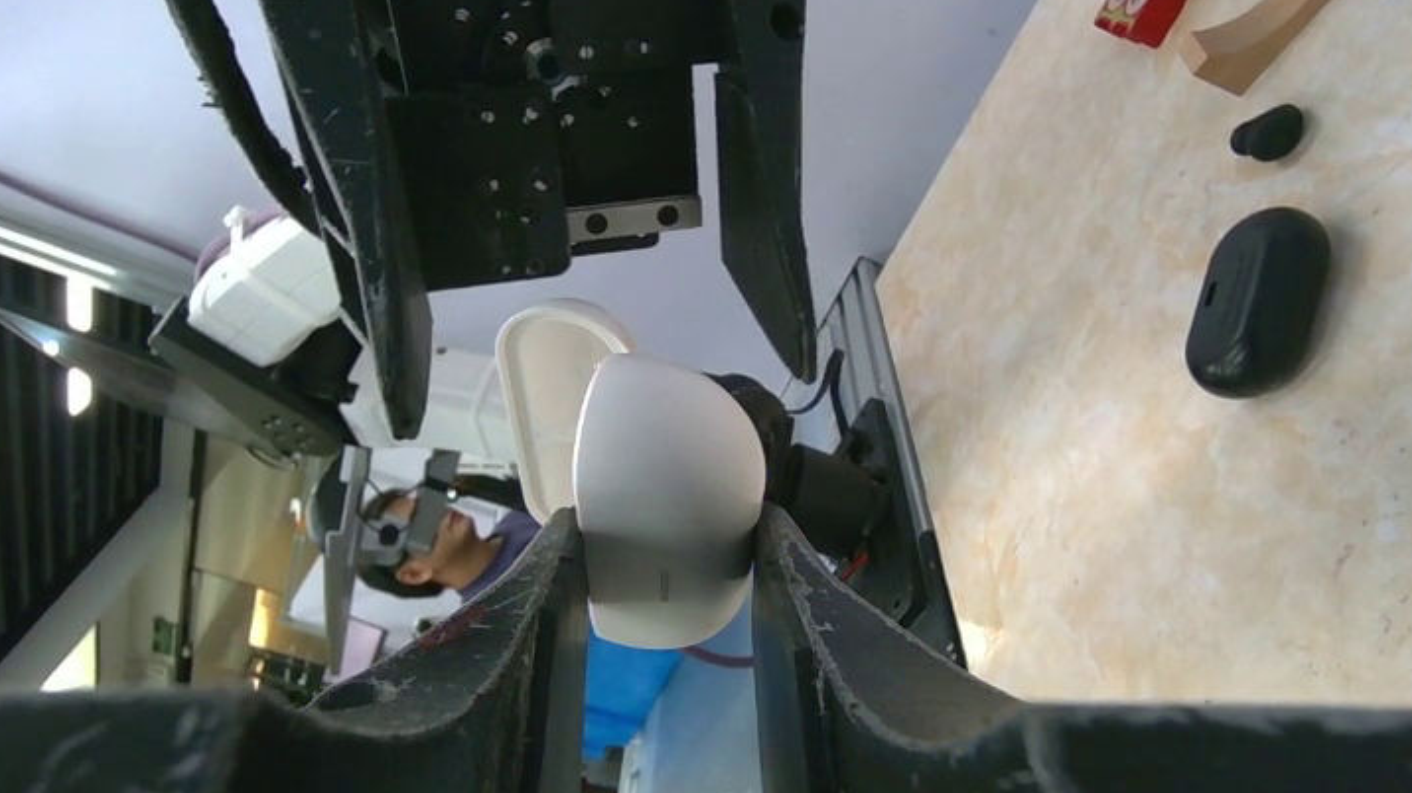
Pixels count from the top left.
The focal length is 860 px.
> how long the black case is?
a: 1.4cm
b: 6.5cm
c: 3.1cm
b
